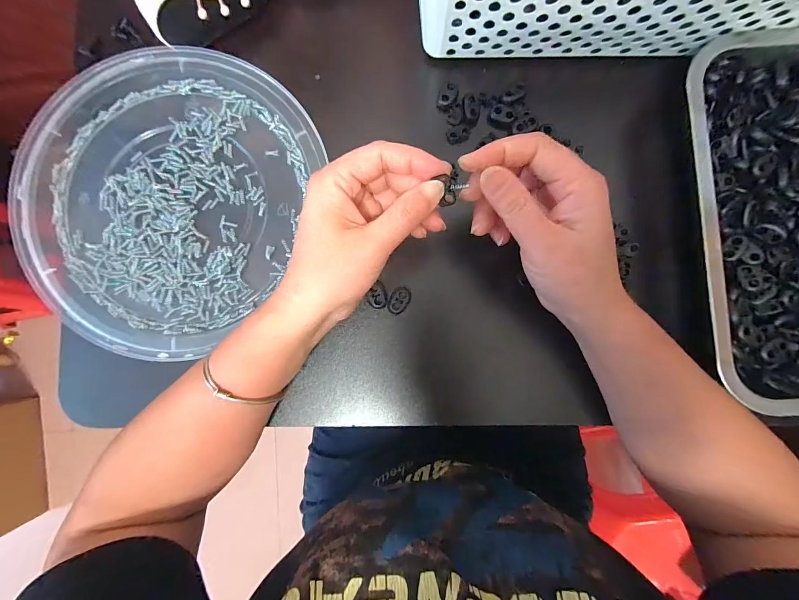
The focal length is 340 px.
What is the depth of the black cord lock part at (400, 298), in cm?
26.6
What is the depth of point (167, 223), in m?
0.258
